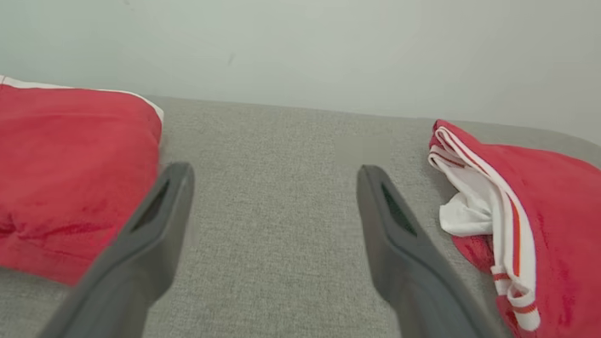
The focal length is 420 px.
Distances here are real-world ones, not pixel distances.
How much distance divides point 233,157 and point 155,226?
26.1cm

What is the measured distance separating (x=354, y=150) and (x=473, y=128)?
15.8 cm

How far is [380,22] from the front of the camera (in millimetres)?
565

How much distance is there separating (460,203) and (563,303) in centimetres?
8.3

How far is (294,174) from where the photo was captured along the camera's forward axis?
13.02 inches

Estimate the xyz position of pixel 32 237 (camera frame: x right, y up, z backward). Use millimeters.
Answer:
(-130, -34, -201)

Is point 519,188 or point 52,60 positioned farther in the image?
point 52,60

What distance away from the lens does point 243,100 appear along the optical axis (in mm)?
639

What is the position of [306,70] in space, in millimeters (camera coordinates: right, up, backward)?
(8, 145, -608)

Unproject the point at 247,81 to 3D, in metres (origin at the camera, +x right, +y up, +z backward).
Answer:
(-0.081, 0.132, -0.621)

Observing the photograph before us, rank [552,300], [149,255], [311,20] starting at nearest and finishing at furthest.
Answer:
[149,255] → [552,300] → [311,20]

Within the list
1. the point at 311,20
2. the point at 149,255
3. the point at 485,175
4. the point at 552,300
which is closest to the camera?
the point at 149,255

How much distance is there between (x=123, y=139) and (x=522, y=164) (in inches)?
10.97

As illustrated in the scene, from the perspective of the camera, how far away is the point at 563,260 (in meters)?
0.243

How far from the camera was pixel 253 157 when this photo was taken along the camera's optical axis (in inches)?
13.67

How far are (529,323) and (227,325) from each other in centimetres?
14.7

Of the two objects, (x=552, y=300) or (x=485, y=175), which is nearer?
(x=552, y=300)

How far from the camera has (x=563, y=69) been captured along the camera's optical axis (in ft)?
1.955

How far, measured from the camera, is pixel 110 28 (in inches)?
22.79

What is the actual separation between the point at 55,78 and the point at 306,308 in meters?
0.590

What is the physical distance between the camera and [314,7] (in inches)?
21.85

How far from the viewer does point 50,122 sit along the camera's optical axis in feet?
0.842
